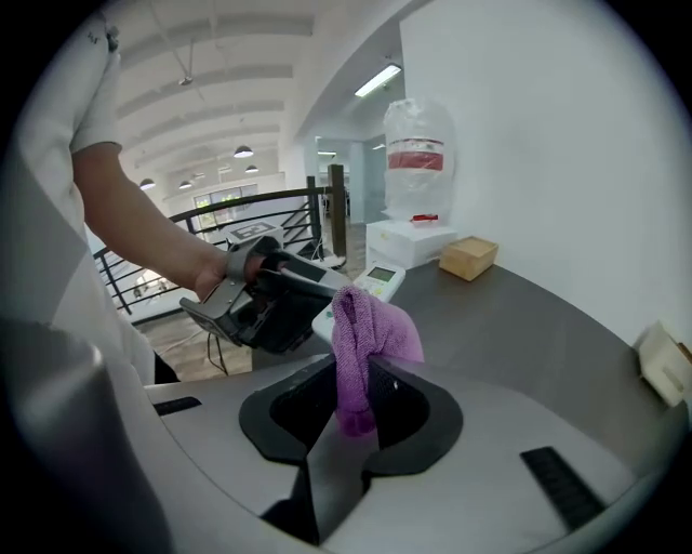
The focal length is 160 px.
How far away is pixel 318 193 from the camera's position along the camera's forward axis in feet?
5.853

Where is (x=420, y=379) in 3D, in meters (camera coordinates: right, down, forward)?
(0.033, 0.050, 0.068)

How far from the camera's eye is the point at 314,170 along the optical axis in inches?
150.29

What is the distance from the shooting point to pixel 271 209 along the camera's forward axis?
2.050 metres

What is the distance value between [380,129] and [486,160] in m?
3.875

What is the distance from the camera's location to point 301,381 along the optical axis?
0.224ft

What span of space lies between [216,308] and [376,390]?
0.145 metres

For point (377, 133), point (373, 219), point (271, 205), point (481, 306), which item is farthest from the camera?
point (373, 219)

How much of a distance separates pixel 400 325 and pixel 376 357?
0.103ft

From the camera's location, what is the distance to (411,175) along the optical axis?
48.5 cm

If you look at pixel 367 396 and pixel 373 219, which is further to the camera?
pixel 373 219

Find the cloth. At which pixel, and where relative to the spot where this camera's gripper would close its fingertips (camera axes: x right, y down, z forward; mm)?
(370, 321), offset (19, -23, -3)

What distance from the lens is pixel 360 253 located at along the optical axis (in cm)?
280.6

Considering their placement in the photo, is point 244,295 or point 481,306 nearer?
point 244,295

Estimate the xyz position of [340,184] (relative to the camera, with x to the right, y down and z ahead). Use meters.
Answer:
(-0.144, -1.117, 1.840)

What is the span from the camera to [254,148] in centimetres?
322.7

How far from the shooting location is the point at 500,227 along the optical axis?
0.455m

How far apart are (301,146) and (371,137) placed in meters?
1.771
